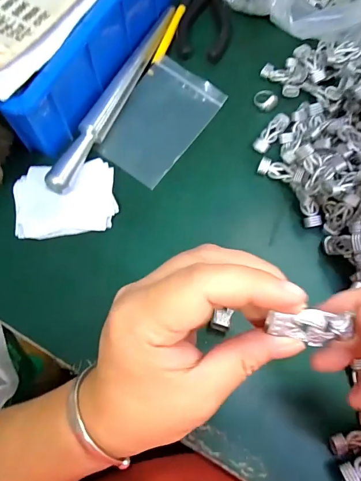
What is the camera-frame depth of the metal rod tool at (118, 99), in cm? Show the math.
Opposite edges: (174, 7), (52, 191)
Physical size across the line of sight ≈ 20.7 cm
Apparent size = √((174 - 52)² + (191 - 7)²) = 221 px
Focal length ≈ 370 px
Distance from the camera = focal length × physical size / apparent size = 370 × 20.7 / 221 = 34.7 cm
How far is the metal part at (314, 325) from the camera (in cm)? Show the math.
Opposite edges: (265, 322), (353, 334)
Physical size across the line of sight ≈ 4.2 cm
Apparent size = √((353 - 265)² + (334 - 322)²) = 89 px
Distance from the camera = focal length × physical size / apparent size = 370 × 4.2 / 89 = 17.5 cm
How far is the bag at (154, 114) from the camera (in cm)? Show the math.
Opposite edges: (195, 74), (123, 170)
Physical size across the line of sight ≈ 11.3 cm
Apparent size = √((195 - 123)² + (170 - 74)²) = 120 px
Distance from the camera = focal length × physical size / apparent size = 370 × 11.3 / 120 = 34.8 cm
